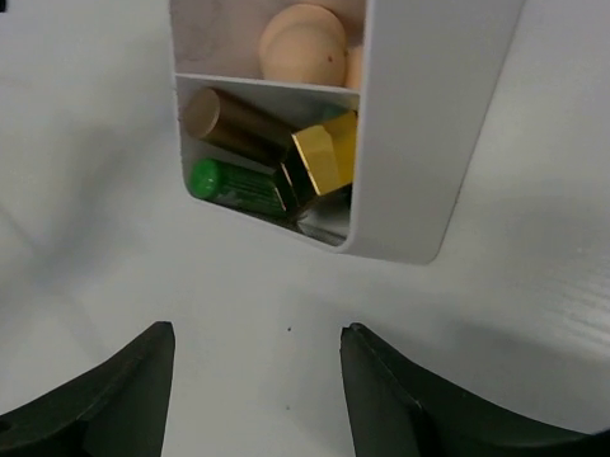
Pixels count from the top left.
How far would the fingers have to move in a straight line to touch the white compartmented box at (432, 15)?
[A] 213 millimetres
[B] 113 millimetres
[B]
